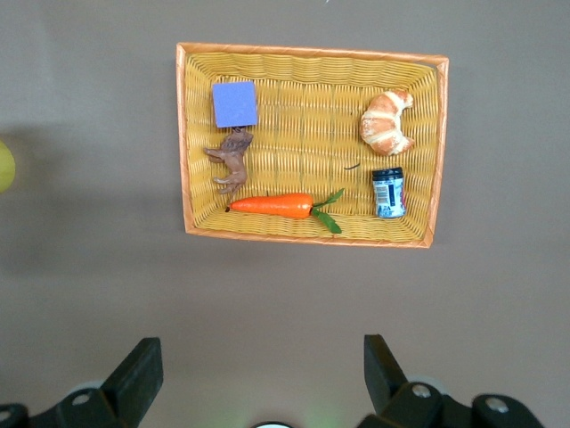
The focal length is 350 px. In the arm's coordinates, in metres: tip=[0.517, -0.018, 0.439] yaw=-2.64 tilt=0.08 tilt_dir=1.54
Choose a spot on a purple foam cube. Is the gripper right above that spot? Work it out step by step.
Purple foam cube: pixel (234, 98)
Going straight down, the gripper lands at: (288, 204)
Error right in the picture ≈ -0.075 m
Error up in the picture ≈ 0.163 m
Picture right, in the arm's axes = (cos(yaw), sin(yaw)) = (cos(-2.64), sin(-2.64)) = (-0.877, -0.481)
Picture up, in the arm's axes = (-sin(yaw), cos(yaw)) = (0.481, -0.877)
Move = error right × picture right + error up × picture up = -0.075 × (-0.877, -0.481) + 0.163 × (0.481, -0.877) = (0.144, -0.107) m
Target = tip + move = (0.517, -0.018) + (0.144, -0.107) = (0.661, -0.125) m
Length of the move = √(0.144² + (-0.107)²) = 0.179 m
Lined up (within 0.02 m)? 0.179 ≥ 0.02, so no
